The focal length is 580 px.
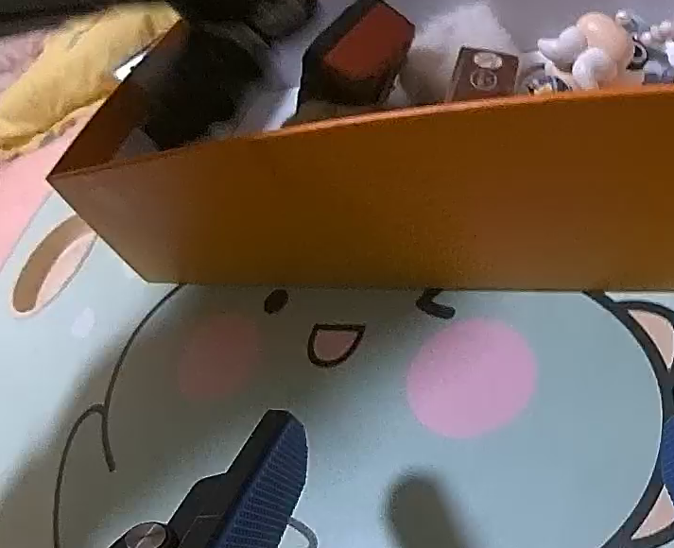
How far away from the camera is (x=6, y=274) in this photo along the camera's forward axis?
36.3 centimetres

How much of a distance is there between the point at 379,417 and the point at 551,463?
0.05m

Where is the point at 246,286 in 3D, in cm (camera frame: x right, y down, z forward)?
(-3.5, 0.5, 21.9)

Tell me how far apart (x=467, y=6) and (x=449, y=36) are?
1.6 centimetres

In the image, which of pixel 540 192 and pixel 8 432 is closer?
pixel 540 192

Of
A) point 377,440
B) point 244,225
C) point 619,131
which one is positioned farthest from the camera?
point 244,225

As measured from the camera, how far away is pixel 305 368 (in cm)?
18.2

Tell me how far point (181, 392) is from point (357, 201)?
10.2 centimetres

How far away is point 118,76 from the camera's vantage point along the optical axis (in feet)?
2.43

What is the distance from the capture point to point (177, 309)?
0.23m

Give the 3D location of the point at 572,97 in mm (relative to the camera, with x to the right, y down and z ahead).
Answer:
(44, -34, 100)

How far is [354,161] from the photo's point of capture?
0.14m

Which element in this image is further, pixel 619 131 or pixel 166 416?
pixel 166 416

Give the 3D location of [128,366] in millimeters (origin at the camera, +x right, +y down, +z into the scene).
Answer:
(-88, 37, 228)

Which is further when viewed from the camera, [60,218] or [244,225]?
[60,218]

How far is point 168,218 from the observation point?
0.624 ft

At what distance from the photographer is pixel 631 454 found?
11.7 cm

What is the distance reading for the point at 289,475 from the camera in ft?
0.37

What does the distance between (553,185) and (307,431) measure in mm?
98

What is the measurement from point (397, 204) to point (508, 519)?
8.1 centimetres

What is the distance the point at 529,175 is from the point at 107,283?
224 millimetres

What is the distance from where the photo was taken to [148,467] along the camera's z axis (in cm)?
18.8

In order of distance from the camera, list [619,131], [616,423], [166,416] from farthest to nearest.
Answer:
[166,416] > [616,423] > [619,131]
